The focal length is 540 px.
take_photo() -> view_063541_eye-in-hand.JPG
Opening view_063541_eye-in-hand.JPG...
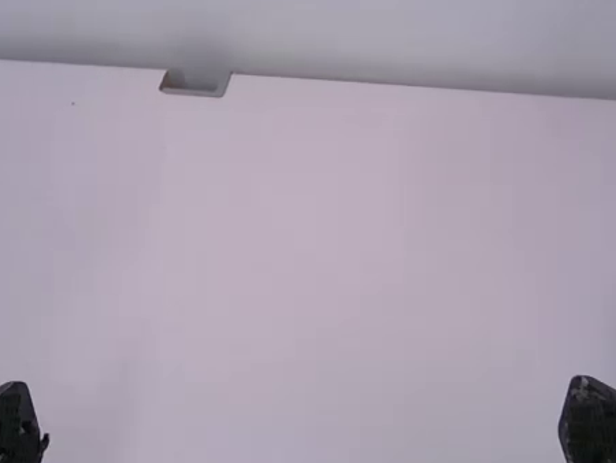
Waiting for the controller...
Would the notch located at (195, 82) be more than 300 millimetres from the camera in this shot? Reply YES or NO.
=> YES
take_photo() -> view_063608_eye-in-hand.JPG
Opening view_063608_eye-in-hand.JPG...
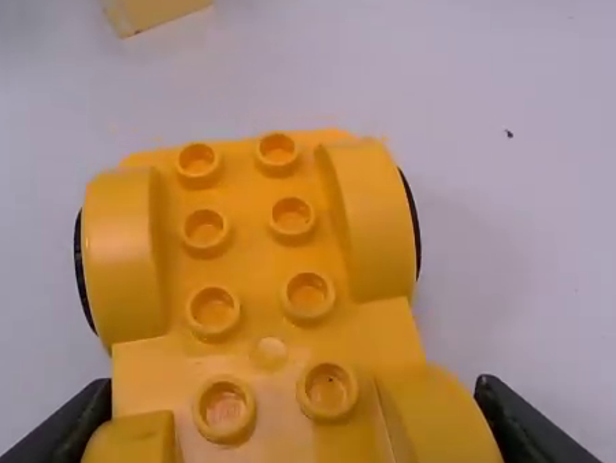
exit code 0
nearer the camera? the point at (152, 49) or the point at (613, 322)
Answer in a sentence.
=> Looking at the point at (152, 49) and the point at (613, 322), the camera sits closer to the point at (613, 322).
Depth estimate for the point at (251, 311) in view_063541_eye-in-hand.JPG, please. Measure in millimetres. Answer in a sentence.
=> The point at (251, 311) in view_063541_eye-in-hand.JPG lies at roughly 374 millimetres from the camera.
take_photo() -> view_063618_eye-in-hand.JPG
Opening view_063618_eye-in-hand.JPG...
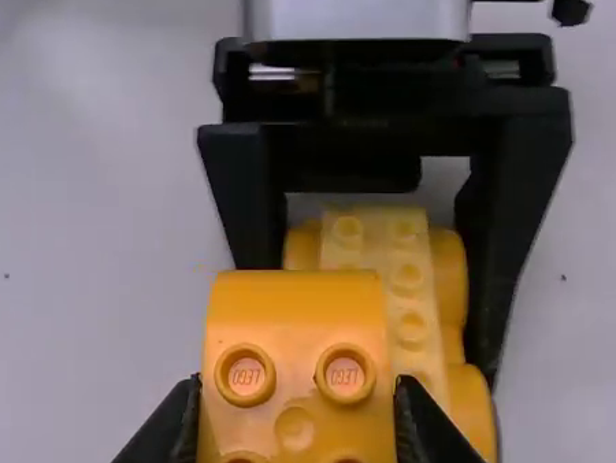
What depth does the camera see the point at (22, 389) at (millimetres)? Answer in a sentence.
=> The camera is separated from the point at (22, 389) by 175 millimetres.
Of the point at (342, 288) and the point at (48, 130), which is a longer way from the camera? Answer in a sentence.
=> Of the point at (342, 288) and the point at (48, 130), the one farther from the camera is the point at (48, 130).
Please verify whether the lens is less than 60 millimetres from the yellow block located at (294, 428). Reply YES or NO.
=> NO
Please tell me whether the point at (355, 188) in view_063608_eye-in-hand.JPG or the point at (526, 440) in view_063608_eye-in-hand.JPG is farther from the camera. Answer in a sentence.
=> Comparing how far the point at (355, 188) in view_063608_eye-in-hand.JPG and the point at (526, 440) in view_063608_eye-in-hand.JPG are from the camera, the farther is the point at (355, 188) in view_063608_eye-in-hand.JPG.
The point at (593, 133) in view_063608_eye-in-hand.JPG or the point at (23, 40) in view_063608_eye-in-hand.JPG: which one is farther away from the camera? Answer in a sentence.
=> Depth comparison of the point at (593, 133) in view_063608_eye-in-hand.JPG and the point at (23, 40) in view_063608_eye-in-hand.JPG: the farther is the point at (23, 40) in view_063608_eye-in-hand.JPG.
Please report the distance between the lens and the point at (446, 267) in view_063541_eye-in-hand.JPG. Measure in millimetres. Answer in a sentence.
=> Measured from the camera, the point at (446, 267) in view_063541_eye-in-hand.JPG is 380 millimetres away.
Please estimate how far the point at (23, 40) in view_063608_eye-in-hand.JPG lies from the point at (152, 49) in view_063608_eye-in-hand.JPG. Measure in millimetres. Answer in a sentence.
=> The estimated distance from the point at (152, 49) in view_063608_eye-in-hand.JPG to the point at (23, 40) in view_063608_eye-in-hand.JPG is 44 millimetres.
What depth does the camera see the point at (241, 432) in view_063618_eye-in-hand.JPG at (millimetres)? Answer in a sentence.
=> The depth of the point at (241, 432) in view_063618_eye-in-hand.JPG is 87 millimetres.
